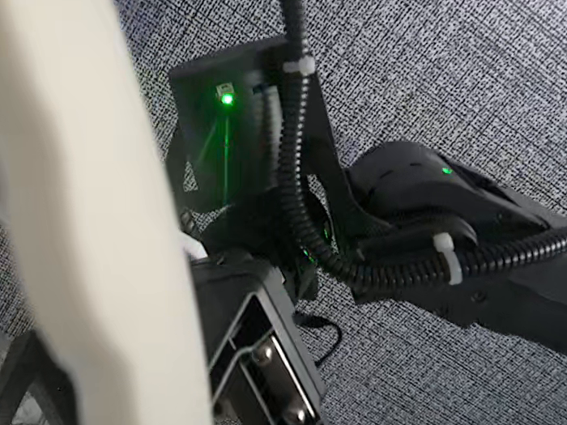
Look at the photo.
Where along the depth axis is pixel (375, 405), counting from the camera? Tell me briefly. Depth: 721 millimeters.
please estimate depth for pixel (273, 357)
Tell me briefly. Maybe 178 millimeters.
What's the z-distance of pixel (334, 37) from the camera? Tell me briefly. Pixel (334, 37) sits about 523 millimeters away.
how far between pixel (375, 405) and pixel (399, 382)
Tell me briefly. Approximately 41 millimeters.
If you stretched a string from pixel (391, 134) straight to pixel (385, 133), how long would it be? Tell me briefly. About 7 millimeters, straight-line.
